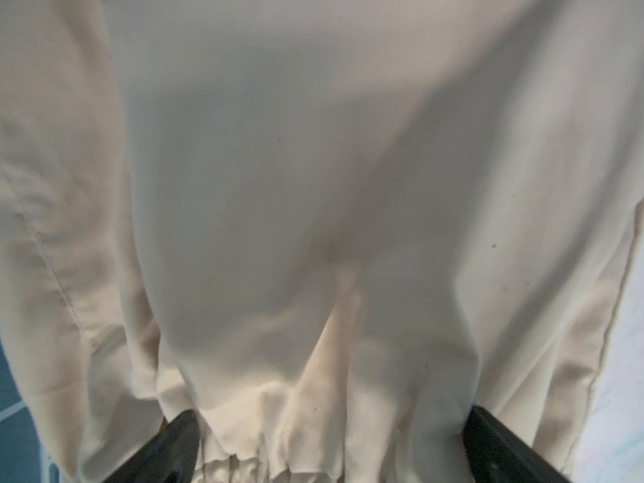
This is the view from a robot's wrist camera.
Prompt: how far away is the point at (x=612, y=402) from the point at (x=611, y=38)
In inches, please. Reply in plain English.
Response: Around 5.9 inches, point to point.

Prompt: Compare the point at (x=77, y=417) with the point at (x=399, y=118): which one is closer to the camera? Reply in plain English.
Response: The point at (x=399, y=118) is closer to the camera.

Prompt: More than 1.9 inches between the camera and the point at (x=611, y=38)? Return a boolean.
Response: True

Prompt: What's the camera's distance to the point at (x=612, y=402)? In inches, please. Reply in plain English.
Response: The depth is 5.0 inches.

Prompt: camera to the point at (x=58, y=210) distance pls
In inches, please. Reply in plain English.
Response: Somewhere near 4.5 inches.

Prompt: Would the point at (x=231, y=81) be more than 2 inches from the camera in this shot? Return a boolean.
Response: True

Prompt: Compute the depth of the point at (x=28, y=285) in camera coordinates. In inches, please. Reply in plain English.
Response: It's 4.4 inches away.

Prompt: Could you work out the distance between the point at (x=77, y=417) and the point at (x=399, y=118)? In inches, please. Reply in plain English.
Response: Estimated: 7.0 inches.

